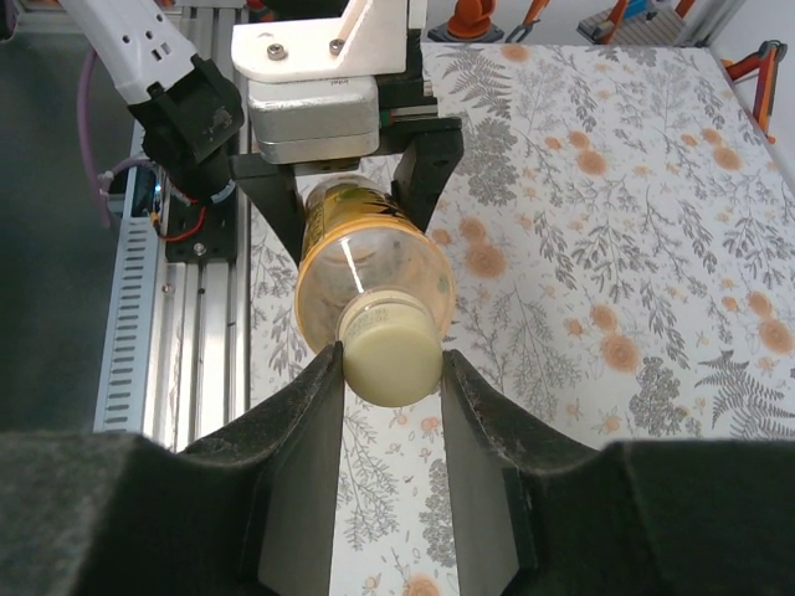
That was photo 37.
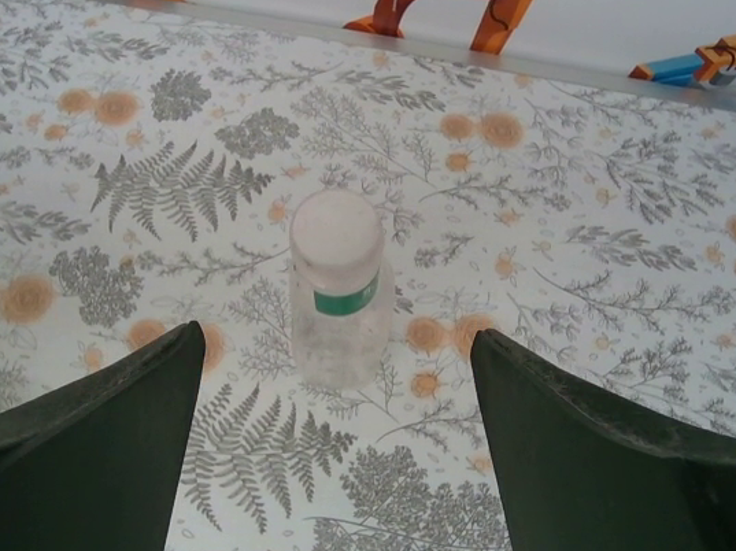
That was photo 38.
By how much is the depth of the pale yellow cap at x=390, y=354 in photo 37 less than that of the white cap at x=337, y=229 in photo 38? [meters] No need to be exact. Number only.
0.09
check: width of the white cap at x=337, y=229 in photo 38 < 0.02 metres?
No
